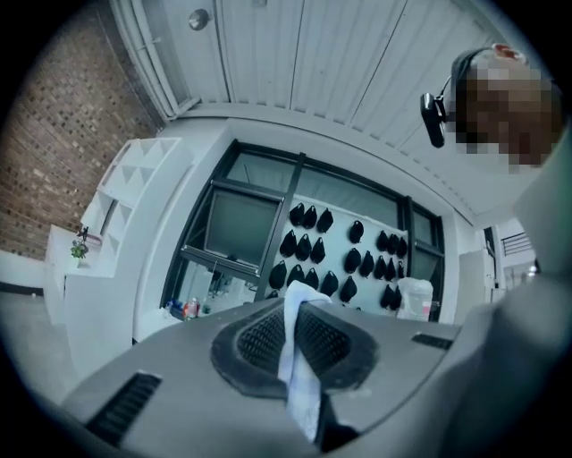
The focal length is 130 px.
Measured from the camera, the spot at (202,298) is 1.22 m away.
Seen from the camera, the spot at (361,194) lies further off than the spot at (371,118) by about 0.60 m.
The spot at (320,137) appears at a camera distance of 1.32 m.
